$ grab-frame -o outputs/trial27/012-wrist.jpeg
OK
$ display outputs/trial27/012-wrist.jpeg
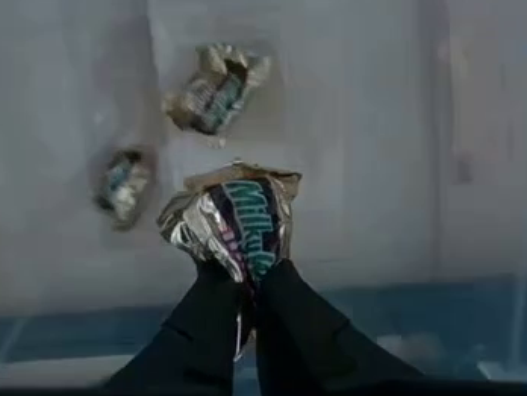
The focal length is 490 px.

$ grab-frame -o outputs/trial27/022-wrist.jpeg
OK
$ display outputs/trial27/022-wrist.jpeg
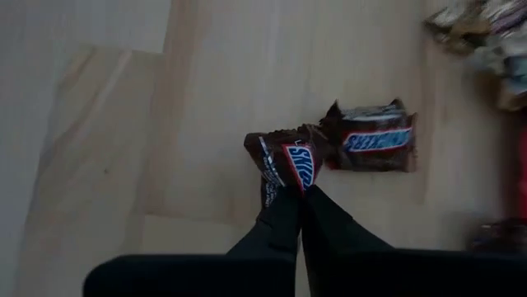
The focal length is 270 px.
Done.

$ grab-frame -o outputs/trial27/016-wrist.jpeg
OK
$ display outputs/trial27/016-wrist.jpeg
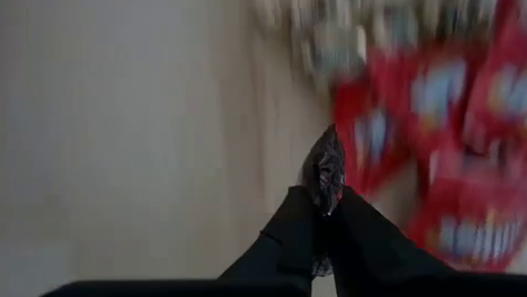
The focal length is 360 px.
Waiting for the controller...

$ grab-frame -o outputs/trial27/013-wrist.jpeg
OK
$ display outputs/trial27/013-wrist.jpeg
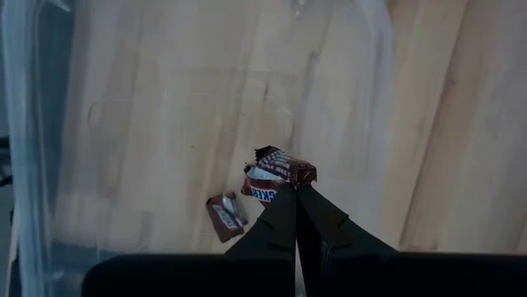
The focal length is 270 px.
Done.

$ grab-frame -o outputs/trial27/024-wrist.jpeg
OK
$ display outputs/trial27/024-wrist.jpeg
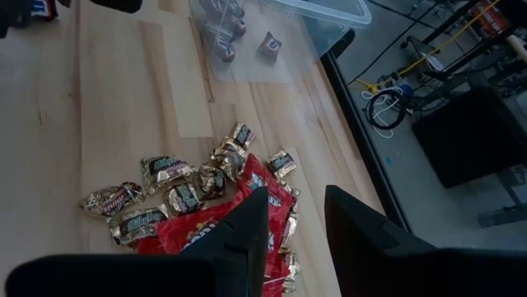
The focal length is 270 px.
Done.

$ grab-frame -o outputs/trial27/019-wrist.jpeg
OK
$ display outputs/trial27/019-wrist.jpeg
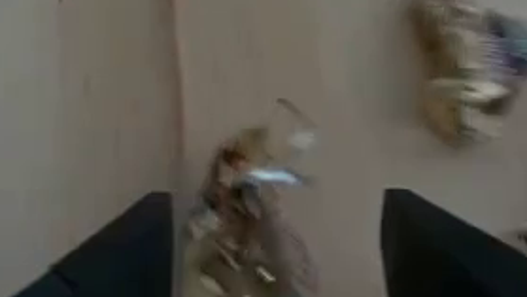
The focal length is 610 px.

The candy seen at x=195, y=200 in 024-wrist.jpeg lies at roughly 27 cm from the camera.
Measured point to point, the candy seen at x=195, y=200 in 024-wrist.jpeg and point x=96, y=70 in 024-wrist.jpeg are 18 cm apart.
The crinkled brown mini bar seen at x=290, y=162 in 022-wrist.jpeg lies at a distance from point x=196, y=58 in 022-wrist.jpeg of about 7 cm.
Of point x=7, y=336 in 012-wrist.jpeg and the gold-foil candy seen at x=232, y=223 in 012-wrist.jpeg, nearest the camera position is the gold-foil candy seen at x=232, y=223 in 012-wrist.jpeg.
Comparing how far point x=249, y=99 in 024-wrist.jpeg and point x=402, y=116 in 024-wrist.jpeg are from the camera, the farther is point x=402, y=116 in 024-wrist.jpeg.
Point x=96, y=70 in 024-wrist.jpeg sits 29 cm from the camera.
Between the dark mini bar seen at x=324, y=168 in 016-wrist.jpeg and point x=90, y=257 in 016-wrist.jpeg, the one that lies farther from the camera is point x=90, y=257 in 016-wrist.jpeg.
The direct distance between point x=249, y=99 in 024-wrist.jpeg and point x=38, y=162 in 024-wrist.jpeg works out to 24 cm.
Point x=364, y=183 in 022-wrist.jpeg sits 13 cm from the camera.
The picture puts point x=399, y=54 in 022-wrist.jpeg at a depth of 14 cm.
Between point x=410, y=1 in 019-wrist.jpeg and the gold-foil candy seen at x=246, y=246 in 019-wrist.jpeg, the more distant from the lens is point x=410, y=1 in 019-wrist.jpeg.
